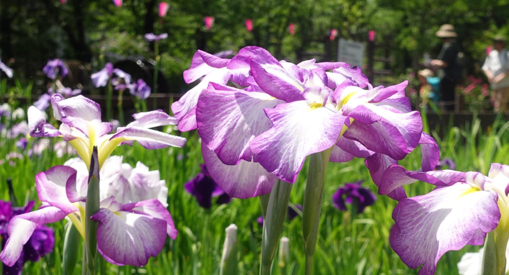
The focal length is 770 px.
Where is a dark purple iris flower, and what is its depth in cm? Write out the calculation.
Location: (206, 189)
Endpoints: (193, 178), (223, 203)
Span in the image = √((223 - 193)² + (203 - 178)²) = 39 px
True span ≈ 10.0 cm
Depth = focal length · true span / span in the image = 770 · 10.0 / 39 = 197.4 cm
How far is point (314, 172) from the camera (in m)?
1.07
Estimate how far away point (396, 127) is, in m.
1.05
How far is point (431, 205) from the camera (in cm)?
106.3
